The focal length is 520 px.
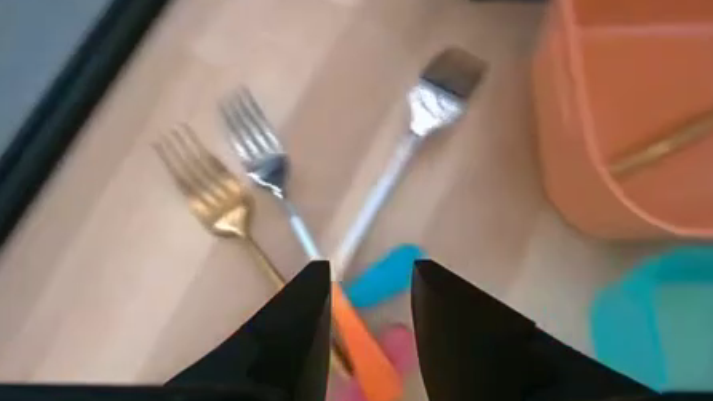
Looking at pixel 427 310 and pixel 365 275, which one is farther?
pixel 365 275

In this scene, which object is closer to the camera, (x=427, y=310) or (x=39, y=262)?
(x=427, y=310)

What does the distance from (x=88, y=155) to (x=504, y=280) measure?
9.02 inches

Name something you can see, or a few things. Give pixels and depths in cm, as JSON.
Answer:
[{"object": "gold fork", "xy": [213, 194], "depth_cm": 26.3}]

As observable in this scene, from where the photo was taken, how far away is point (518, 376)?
63 millimetres

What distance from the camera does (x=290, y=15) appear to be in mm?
299

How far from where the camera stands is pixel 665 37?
0.29m

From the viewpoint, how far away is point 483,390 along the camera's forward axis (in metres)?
0.07

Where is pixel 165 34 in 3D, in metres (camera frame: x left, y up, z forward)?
(0.112, 0.098, 0.294)

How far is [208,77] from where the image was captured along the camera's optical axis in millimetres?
287

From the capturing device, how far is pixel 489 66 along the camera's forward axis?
0.29 metres

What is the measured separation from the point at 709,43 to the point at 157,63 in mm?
308

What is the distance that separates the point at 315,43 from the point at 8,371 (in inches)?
9.24

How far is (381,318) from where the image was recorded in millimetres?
245

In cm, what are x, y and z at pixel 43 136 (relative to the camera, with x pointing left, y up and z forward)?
(16.7, 3.4, 26.3)

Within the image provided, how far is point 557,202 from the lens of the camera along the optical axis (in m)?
0.26

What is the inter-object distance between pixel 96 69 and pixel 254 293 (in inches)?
5.95
